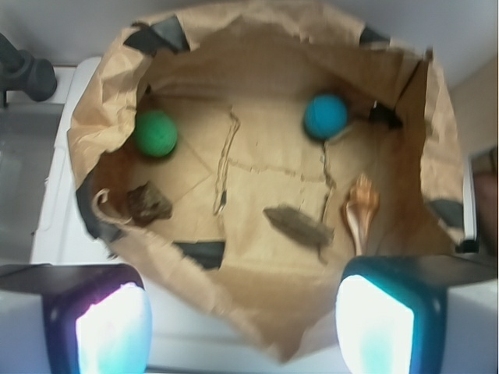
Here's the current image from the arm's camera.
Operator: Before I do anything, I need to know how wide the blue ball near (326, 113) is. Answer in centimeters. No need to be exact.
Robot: about 4 centimeters
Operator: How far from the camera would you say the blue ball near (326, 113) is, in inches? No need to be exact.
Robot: about 9 inches
